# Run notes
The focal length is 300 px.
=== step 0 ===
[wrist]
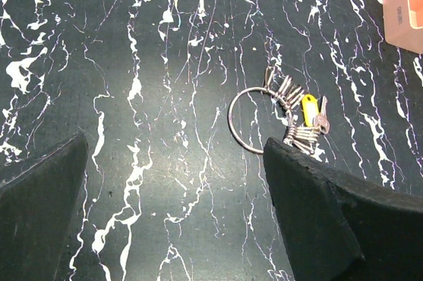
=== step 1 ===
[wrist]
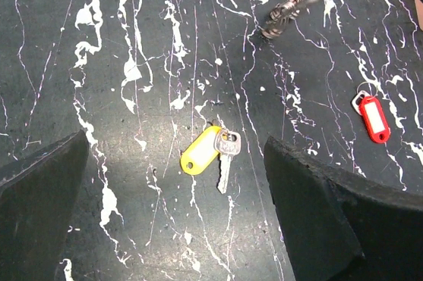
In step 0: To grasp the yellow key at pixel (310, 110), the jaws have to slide right.
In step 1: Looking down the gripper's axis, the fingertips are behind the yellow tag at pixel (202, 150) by 5 cm.
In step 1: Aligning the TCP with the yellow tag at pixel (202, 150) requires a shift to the right.
